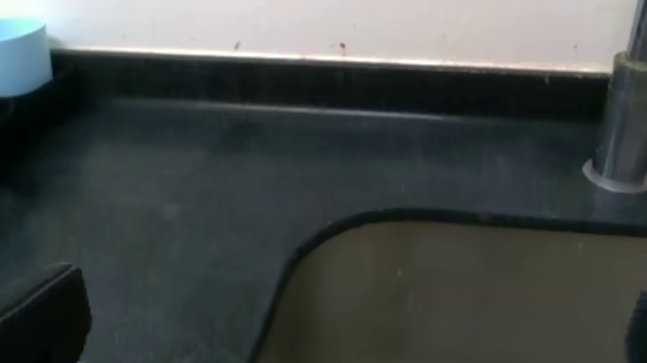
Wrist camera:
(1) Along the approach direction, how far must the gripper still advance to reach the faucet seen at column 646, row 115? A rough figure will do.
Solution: about 26 cm
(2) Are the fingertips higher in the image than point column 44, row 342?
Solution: yes
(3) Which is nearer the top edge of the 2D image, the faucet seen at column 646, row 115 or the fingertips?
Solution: the faucet seen at column 646, row 115
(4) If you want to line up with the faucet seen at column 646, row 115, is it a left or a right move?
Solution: right
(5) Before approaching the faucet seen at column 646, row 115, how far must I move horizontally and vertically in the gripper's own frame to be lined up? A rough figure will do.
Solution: right by 19 cm, down by 11 cm
